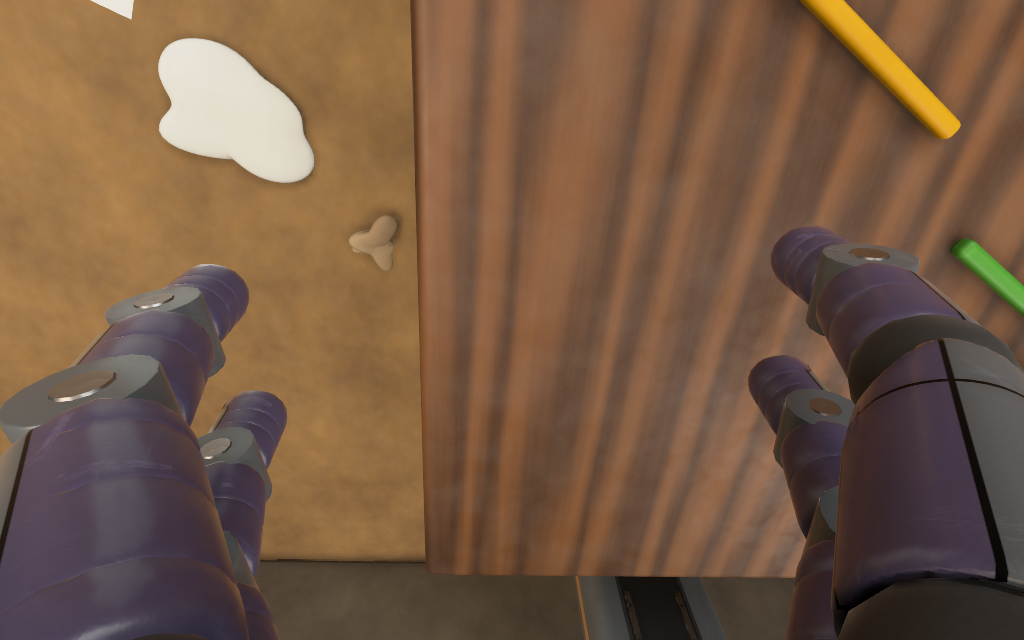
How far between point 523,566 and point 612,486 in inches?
5.74

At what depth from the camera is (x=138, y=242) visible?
114.3 centimetres

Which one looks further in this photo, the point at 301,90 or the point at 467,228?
the point at 301,90

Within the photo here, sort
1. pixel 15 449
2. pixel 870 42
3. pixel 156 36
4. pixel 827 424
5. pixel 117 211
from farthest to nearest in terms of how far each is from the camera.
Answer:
pixel 117 211 > pixel 156 36 > pixel 870 42 > pixel 827 424 > pixel 15 449

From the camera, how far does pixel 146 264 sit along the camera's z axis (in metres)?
1.17

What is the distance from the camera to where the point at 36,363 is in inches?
50.19

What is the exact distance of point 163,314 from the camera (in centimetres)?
10.5

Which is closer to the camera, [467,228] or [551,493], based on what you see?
[467,228]

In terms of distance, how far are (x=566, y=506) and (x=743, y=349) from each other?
0.768 ft

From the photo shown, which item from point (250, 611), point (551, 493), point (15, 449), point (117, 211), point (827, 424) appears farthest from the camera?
point (117, 211)

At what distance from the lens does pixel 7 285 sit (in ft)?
3.87

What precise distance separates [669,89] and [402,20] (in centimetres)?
84.5

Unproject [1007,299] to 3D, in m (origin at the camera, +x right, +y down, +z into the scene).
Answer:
(0.408, -0.017, 0.395)

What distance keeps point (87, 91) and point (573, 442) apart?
1242 millimetres

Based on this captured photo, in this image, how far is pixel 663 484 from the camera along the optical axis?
48.6 cm

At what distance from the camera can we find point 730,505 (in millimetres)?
502

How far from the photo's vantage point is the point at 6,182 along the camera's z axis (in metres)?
1.07

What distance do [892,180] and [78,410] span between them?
46.8 cm

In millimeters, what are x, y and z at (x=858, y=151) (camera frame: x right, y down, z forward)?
(252, -123, 349)

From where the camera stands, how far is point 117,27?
0.95 m

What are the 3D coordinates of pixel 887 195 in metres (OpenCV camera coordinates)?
(0.285, -0.095, 0.364)

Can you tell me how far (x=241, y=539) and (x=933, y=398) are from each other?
0.430 ft

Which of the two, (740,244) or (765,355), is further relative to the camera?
(765,355)
